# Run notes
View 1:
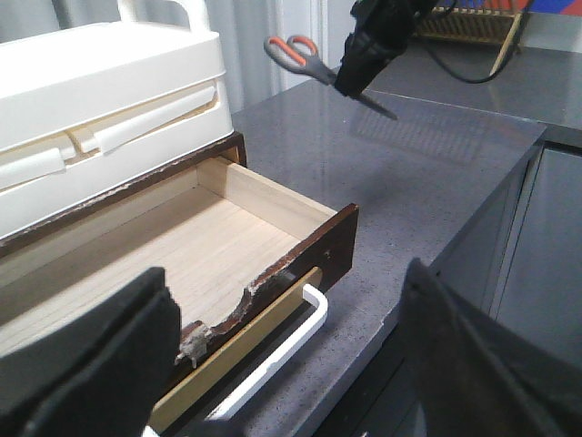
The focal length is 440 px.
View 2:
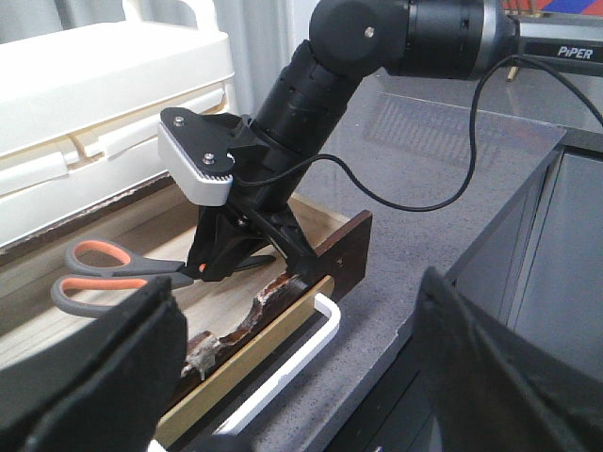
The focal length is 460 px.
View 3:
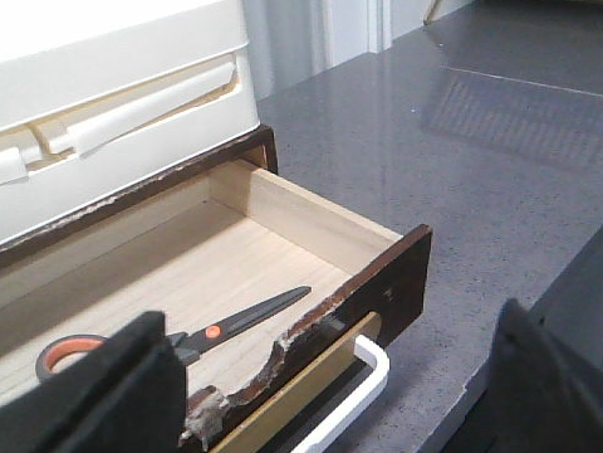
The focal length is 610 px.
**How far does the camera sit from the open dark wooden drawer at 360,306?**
I'd say 14.5 inches.

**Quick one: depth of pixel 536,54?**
About 46.4 inches from the camera.

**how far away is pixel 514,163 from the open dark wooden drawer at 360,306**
Roughly 21.4 inches.

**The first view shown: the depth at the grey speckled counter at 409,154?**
It's roughly 33.8 inches from the lens.

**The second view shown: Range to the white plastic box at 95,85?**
Somewhere near 14.0 inches.

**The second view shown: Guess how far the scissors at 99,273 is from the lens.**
Its depth is about 15.3 inches.

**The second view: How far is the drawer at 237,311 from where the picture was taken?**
15.7 inches, roughly.

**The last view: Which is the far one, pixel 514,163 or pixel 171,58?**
Looks like pixel 514,163.

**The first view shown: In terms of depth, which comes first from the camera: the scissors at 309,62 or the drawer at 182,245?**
Going with the drawer.

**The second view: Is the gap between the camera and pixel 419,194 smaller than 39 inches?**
Yes

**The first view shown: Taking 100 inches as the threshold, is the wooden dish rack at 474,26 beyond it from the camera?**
No

